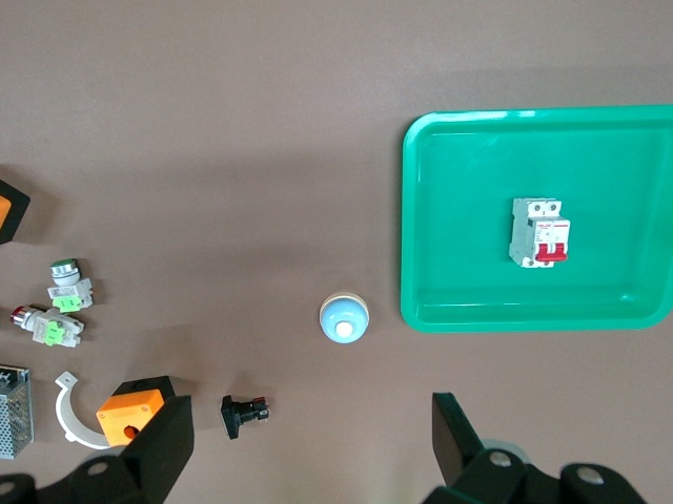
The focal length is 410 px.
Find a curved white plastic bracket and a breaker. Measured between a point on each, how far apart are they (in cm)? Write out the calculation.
Curved white plastic bracket: pixel (78, 433), depth ≈ 59.0 cm
Breaker: pixel (541, 231), depth ≈ 43.1 cm
Difference across the image ≈ 66.2 cm
Depth difference = 59.0 - 43.1 = 15.9 cm
Distance = √(difference across the image² + depth difference²) = √(66.2² + 15.9²) = 68.1 cm
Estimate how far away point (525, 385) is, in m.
0.566
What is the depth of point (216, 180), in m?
0.489
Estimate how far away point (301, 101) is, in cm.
46.0
